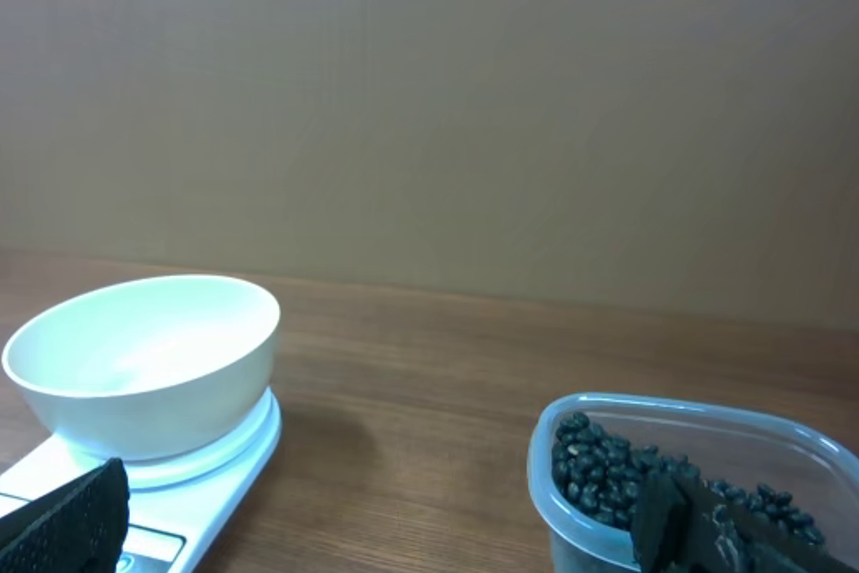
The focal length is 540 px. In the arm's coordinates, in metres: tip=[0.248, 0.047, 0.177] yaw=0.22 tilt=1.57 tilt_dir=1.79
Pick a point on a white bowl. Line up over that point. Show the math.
White bowl: pixel (138, 366)
Spot straight below the gripper: below the picture
Error right in the picture: about -0.192 m
Error up in the picture: about 0.270 m
Picture right, in the arm's axes = (cos(yaw), sin(yaw)) = (cos(0.22), sin(0.22)) = (0.976, 0.218)
Picture up, in the arm's axes = (-sin(yaw), cos(yaw)) = (-0.218, 0.976)
Move = error right * picture right + error up * picture up = -0.192 * (0.976, 0.218) + 0.270 * (-0.218, 0.976) = (-0.246, 0.222) m
New position = tip + move = (0.248, 0.047) + (-0.246, 0.222) = (0.002, 0.269) m
Length of the move = sqrt((-0.246)^2 + 0.222^2) = 0.331 m
Lined up to begin with (within 0.02 m)? 0.331 >= 0.02, so no
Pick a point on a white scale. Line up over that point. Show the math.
White scale: pixel (190, 487)
Spot straight below the gripper: below the picture
Error right in the picture: about -0.123 m
Error up in the picture: about 0.173 m
Picture right, in the arm's axes = (cos(yaw), sin(yaw)) = (cos(0.22), sin(0.22)) = (0.976, 0.218)
Picture up, in the arm's axes = (-sin(yaw), cos(yaw)) = (-0.218, 0.976)
Move = error right * picture right + error up * picture up = -0.123 * (0.976, 0.218) + 0.173 * (-0.218, 0.976) = (-0.158, 0.142) m
New position = tip + move = (0.248, 0.047) + (-0.158, 0.142) = (0.090, 0.189) m
Length of the move = sqrt((-0.158)^2 + 0.142^2) = 0.212 m
Lined up to begin with (within 0.02 m)? 0.212 >= 0.02, so no
